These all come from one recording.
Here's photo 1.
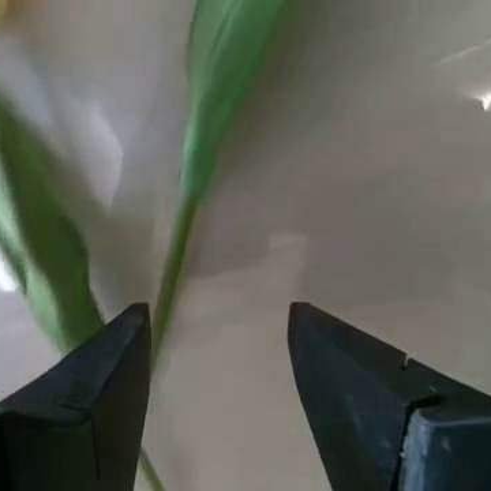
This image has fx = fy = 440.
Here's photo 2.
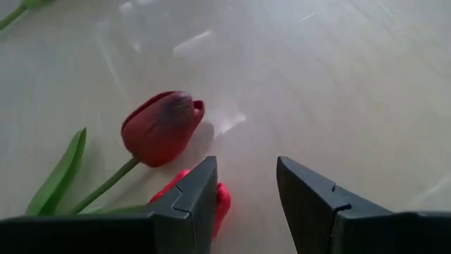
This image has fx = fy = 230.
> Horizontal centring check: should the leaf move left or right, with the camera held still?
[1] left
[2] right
2
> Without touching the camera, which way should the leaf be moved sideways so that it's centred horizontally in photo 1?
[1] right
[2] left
1
